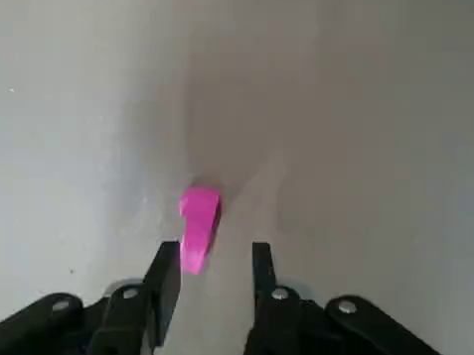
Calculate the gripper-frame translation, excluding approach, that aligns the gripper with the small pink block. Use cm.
left by 0.8, up by 2.1
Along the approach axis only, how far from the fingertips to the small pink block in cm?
1.6
